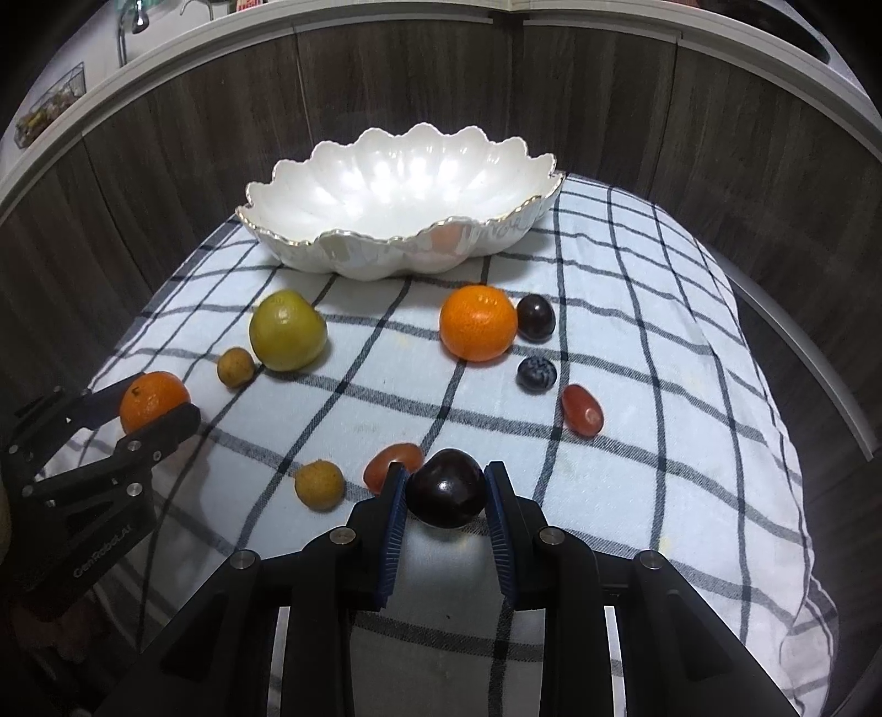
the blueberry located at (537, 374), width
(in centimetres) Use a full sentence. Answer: Width-wise, the blueberry located at (537, 374) comes in at 2.2 centimetres.
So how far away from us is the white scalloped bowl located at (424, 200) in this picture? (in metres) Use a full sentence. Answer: The white scalloped bowl located at (424, 200) sits 0.324 metres from the camera.
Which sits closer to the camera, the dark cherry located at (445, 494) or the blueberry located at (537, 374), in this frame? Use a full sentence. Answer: Of the dark cherry located at (445, 494) and the blueberry located at (537, 374), the one in front from the camera's view is the dark cherry.
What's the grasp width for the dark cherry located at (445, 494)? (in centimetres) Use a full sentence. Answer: The dark cherry located at (445, 494) measures 2.7 centimetres across.
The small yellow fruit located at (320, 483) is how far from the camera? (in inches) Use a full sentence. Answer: The small yellow fruit located at (320, 483) sits 5.3 inches from the camera.
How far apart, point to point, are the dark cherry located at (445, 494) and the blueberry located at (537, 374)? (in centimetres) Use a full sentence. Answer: Measured point to point, the dark cherry located at (445, 494) and the blueberry located at (537, 374) are 9.5 centimetres apart.
